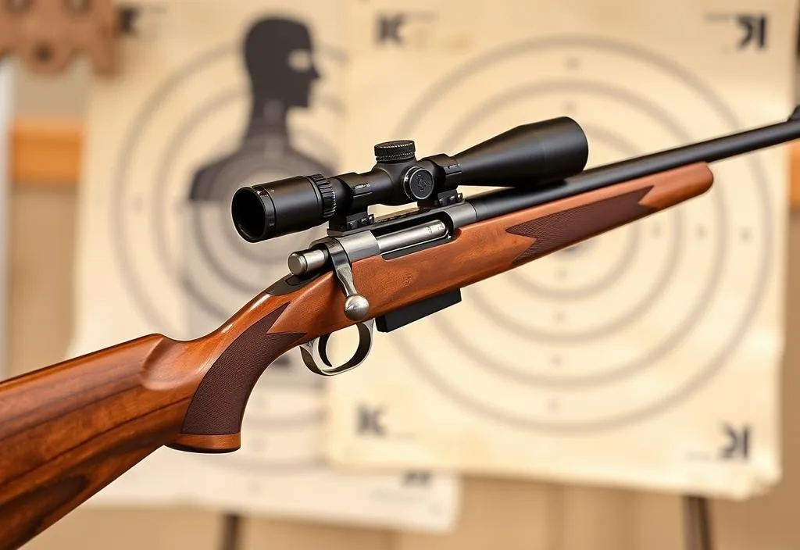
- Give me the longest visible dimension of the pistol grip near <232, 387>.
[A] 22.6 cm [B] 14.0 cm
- [B]
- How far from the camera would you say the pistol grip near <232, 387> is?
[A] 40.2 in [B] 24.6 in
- [A]
